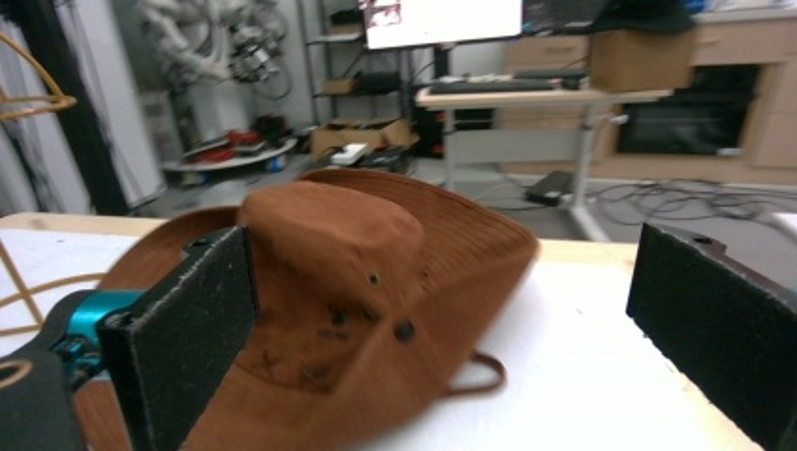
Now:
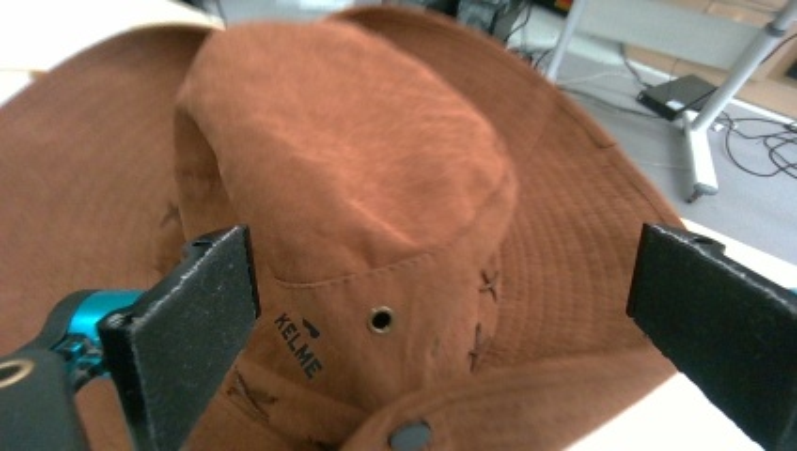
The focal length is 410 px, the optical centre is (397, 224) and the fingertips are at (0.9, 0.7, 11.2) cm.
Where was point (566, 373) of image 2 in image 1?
[465, 280]
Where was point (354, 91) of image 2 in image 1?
[322, 205]
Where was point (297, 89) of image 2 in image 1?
[295, 209]
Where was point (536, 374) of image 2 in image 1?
[454, 286]
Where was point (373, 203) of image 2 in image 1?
[352, 236]
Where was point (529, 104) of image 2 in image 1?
[422, 200]
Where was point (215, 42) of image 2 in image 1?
[253, 197]
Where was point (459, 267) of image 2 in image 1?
[402, 254]
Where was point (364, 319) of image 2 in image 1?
[365, 280]
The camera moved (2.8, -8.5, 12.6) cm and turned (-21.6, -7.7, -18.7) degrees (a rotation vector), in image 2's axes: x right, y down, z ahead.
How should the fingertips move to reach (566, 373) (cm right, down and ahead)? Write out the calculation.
In image 1: (465, 280)
Lens distortion: small
With the camera's turn undone = (465, 280) rotated by (21.6, 7.7, 18.7) degrees = (527, 154)
Parallax in y = 154 - 373 = -219 px
Pixels from centre = 154 - 224 = -70 px
Depth = (focal length · move down - pixels from centre · move ahead) / parallax = (410 · (-8.5) - (-70) · 12.6) / (-219) = (-3485 - (-882)) / (-219) = -2603 / (-219) = 11.9 cm
Right of the camera = (x - centre x) · depth / focal length = (566 - 397) · 11.9 / 410 = 4.9 cm
Down from the camera = (y - centre y) · depth / focal length = (373 - 224) · 11.9 / 410 = 4.3 cm
Offset = (right, down, depth) - fingertips = (4.9, 4.3, 11.9) - (0.9, 0.7, 11.2) = (4.0, 3.6, 0.7) cm
Between the fingers? no
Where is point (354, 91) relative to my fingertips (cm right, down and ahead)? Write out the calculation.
In image 1: (322, 205)
Lens distortion: small
With the camera's turn undone = (322, 205) rotated by (21.6, 7.7, 18.7) degrees = (411, 27)
Parallax in y = 27 - 91 = -64 px
Pixels from centre = 27 - 224 = -197 px
Depth = (focal length · move down - pixels from centre · move ahead) / parallax = (410 · (-8.5) - (-197) · 12.6) / (-64) = (-3485 - (-2482.2)) / (-64) = -1002.8 / (-64) = 15.7 cm
Right of the camera = (x - centre x) · depth / focal length = (354 - 397) · 15.7 / 410 = -1.6 cm
Down from the camera = (y - centre y) · depth / focal length = (91 - 224) · 15.7 / 410 = -5.1 cm
Offset = (right, down, depth) - fingertips = (-1.6, -5.1, 15.7) - (0.9, 0.7, 11.2) = (-2.5, -5.8, 4.5) cm
Between the fingers? no
